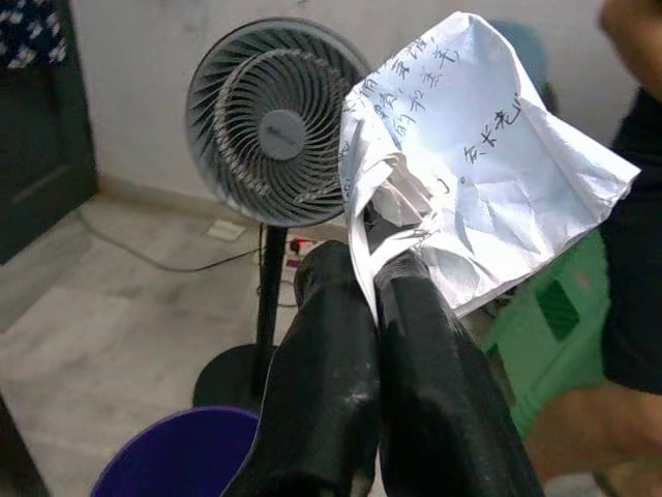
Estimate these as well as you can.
The z-distance from the camera to point column 219, row 191 is 577 mm.
Out of point column 599, row 171 and point column 93, row 424, the one further from the camera is point column 93, row 424.
Point column 219, row 191 lies at a distance from point column 154, row 389 of about 567 mm.
The distance between the lens and point column 234, row 181 is 586 mm.
Straight-line distance, point column 249, row 57 to point column 599, row 171: 491 mm.
Point column 249, row 57 and point column 154, row 389 differ in depth, and the closer of them is point column 249, row 57.
From the lens, point column 41, row 397 is about 871 mm away.
